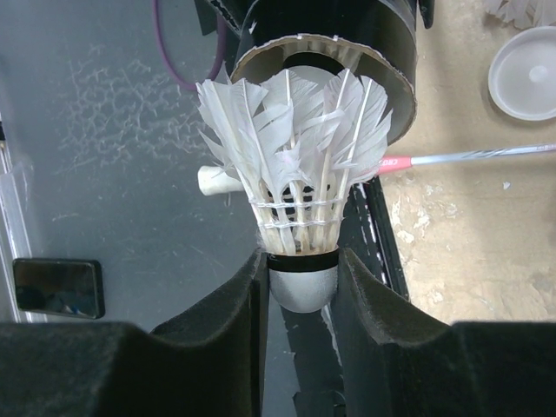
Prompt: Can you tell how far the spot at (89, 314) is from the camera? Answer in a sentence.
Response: Looking through the camera, the spot at (89, 314) is about 50.6cm away.

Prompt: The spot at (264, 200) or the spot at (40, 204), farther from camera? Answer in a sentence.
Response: In this photo, of the spot at (264, 200) and the spot at (40, 204), the more distant one is the spot at (40, 204).

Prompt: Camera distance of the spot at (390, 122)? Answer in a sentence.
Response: From the viewpoint of this photo, the spot at (390, 122) is 12.2cm away.

